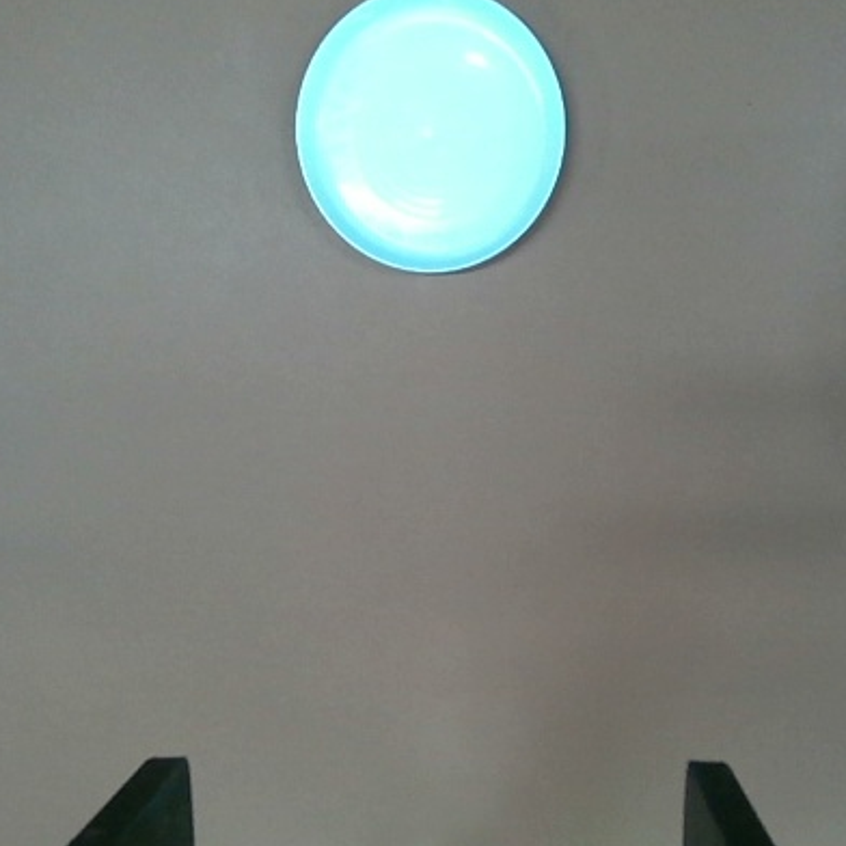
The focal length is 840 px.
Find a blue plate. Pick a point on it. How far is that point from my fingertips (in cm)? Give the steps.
Where the fingertips would meet: at (437, 808), depth ≈ 16.4 cm
Blue plate: at (428, 106), depth ≈ 57.5 cm
Forward = object depth - fingertip depth = 57.5 - 16.4 = 41.1 cm
Right of the fingertips ≈ -3.2 cm
Down from the fingertips ≈ -32.8 cm
Total distance = √(forward² + right² + down²) = √(41.1² + (-3.2)² + (-32.8)²) = 52.7 cm
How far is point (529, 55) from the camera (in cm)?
55.7
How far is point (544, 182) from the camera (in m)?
0.576
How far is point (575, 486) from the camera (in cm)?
64.2
